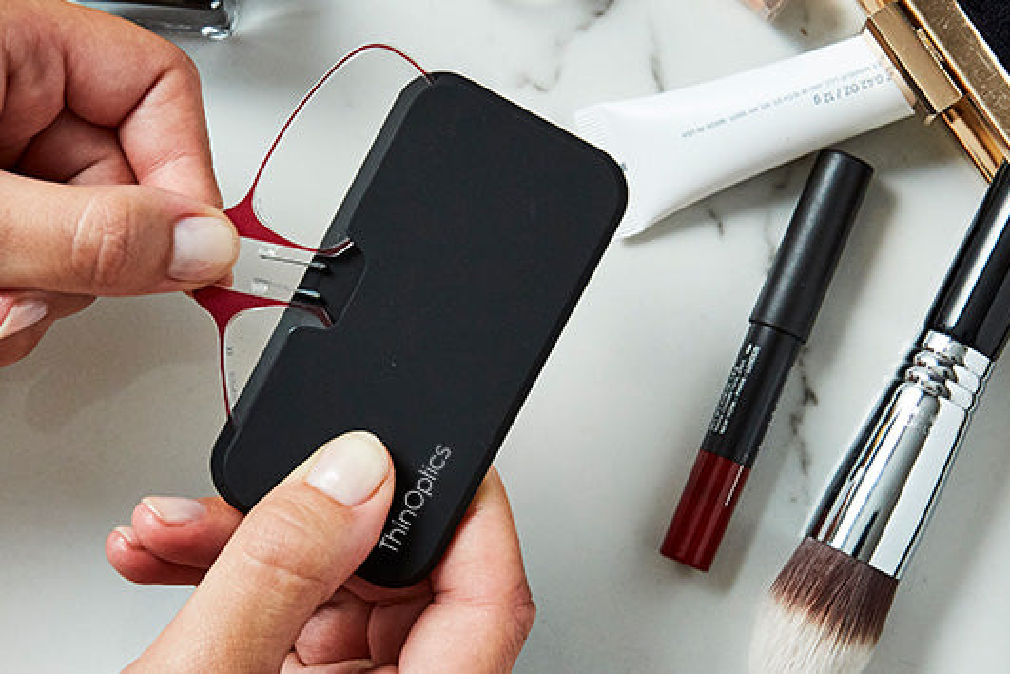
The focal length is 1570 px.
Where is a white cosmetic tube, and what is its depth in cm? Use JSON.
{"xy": [740, 126], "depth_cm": 41.4}
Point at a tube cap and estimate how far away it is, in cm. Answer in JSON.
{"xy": [813, 244], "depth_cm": 41.0}
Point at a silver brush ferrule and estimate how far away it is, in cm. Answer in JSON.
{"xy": [902, 455], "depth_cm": 39.1}
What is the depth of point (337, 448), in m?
0.34
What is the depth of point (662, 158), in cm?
41.7
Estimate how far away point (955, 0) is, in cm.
39.3
